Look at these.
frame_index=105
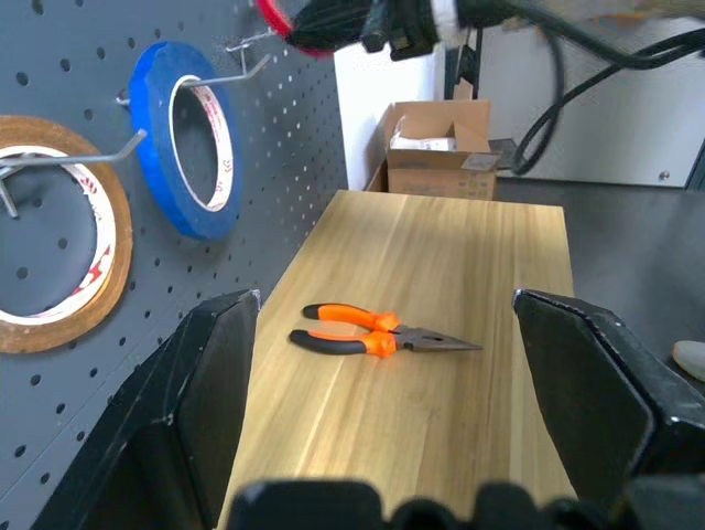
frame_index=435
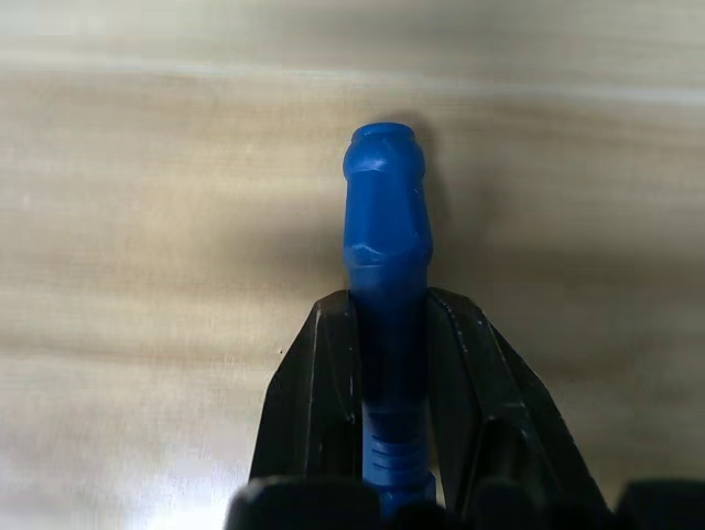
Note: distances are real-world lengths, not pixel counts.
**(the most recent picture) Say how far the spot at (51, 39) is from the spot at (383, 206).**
109mm

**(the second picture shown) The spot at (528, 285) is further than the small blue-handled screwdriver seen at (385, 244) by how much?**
20mm

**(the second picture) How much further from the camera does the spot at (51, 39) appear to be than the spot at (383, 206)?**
30mm

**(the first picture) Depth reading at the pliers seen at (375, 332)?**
373mm

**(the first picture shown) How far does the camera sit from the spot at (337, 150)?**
598mm

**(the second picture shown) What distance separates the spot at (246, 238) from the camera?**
112mm

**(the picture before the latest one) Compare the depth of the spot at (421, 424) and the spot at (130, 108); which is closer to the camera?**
the spot at (130, 108)

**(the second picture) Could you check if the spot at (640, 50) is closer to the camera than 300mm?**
yes

